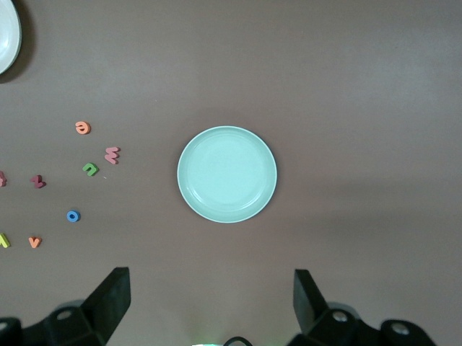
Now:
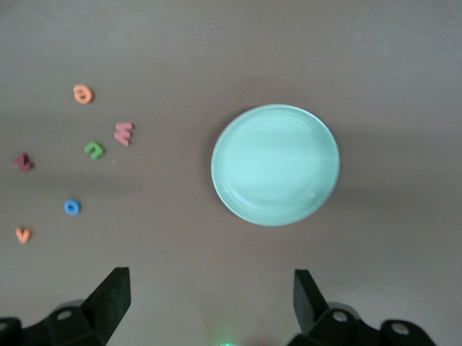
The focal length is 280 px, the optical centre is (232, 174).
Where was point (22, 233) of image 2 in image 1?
[34, 240]
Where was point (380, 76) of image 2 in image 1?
[299, 100]
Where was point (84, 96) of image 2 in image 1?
[83, 129]
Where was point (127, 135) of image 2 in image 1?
[115, 156]
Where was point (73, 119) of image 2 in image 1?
[75, 146]
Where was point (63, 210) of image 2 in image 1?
[66, 219]
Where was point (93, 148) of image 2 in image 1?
[89, 168]
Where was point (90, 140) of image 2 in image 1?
[87, 162]
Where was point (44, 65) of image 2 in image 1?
[56, 109]
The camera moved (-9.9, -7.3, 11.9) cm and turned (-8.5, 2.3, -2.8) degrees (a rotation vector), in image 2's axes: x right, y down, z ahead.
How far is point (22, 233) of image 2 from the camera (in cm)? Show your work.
Match in image 1: (34, 240)
Lens distortion: small
Corrected for the turn = (34, 240) rotated by (8.5, -2.3, 2.8) degrees = (19, 189)
Parallax in y = 189 - 233 = -44 px
Pixels from centre = 189 - 174 = 15 px
Depth = (focal length * move down - pixels from centre * move ahead) / parallax = (280 * (-7.3) - 15 * 11.9) / (-44) = (-2044 - 178.5) / (-44) = -2222.5 / (-44) = 50.5 cm
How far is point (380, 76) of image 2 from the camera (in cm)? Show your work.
Match in image 1: (299, 100)
Lens distortion: small
Corrected for the turn = (299, 100) rotated by (8.5, -2.3, 2.8) degrees = (295, 58)
Parallax in x = 295 - 380 = -85 px
Pixels from centre = 295 - 232 = 63 px
Depth = (focal length * move right - pixels from centre * move ahead) / parallax = (280 * (-9.9) - 63 * 11.9) / (-85) = (-2772 - 749.7) / (-85) = -3521.7 / (-85) = 41.4 cm
